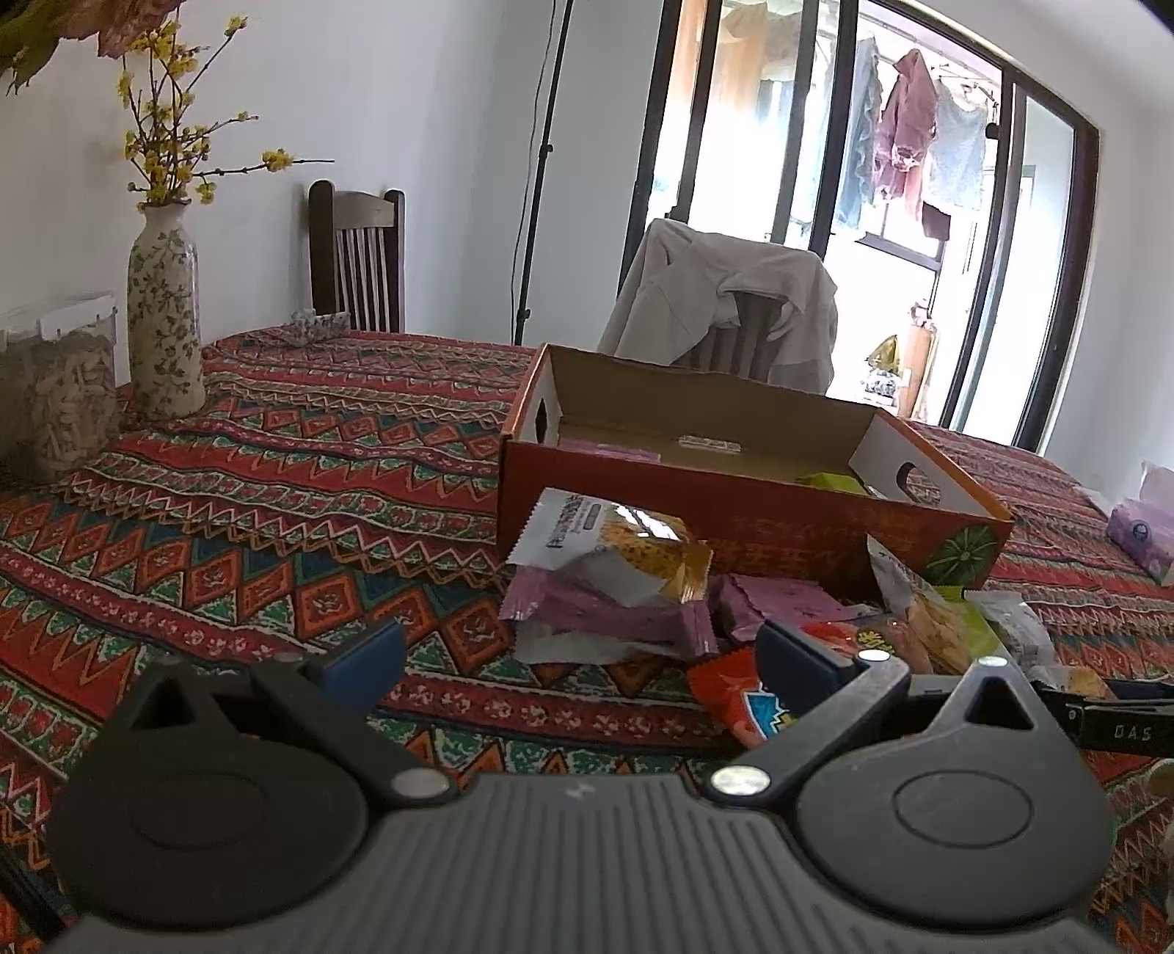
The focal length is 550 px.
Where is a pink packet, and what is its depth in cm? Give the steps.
Pixel: (548, 597)
Edge pixels: (506, 593), (713, 633)
Size in the image = √((713 - 506)² + (633 - 593)²) = 211 px
Real size ≈ 8.9 cm
Depth = focal length × real size / size in the image = 550 × 8.9 / 211 = 23.2 cm
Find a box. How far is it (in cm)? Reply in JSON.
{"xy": [715, 452], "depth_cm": 48.8}
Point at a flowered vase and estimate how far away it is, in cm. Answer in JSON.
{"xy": [161, 276], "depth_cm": 32.8}
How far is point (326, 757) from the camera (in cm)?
6.6
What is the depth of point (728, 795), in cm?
5.8
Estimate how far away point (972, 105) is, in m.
2.006
